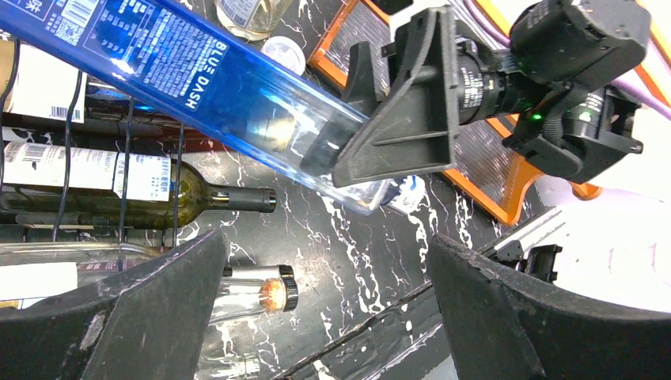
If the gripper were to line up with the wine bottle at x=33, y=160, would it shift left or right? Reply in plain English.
Looks like left.
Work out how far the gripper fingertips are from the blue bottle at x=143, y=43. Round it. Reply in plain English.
Close to 14 centimeters.
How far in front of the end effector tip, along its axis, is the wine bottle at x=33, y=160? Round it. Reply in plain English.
Roughly 12 centimeters.
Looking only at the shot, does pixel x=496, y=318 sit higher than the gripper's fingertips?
No.
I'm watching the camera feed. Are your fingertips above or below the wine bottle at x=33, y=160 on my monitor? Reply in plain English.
The fingertips appear below the wine bottle at x=33, y=160 in the picture.
